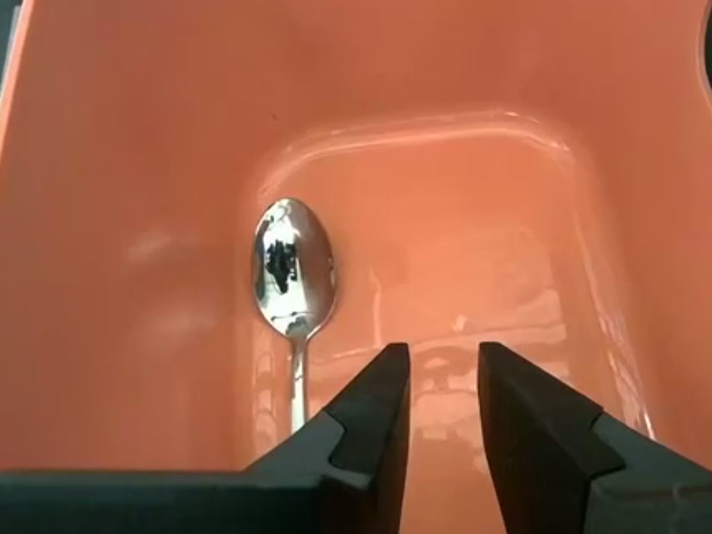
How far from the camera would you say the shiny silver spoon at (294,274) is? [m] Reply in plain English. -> The shiny silver spoon at (294,274) sits 0.20m from the camera.
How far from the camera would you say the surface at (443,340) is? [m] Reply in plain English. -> The surface at (443,340) sits 0.21m from the camera.
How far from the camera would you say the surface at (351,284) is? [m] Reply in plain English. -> The surface at (351,284) sits 0.22m from the camera.
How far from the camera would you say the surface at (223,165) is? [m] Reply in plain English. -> The surface at (223,165) sits 0.22m from the camera.
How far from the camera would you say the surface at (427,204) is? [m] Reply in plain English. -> The surface at (427,204) sits 0.23m from the camera.
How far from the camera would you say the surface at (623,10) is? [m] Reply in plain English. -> The surface at (623,10) sits 0.17m from the camera.
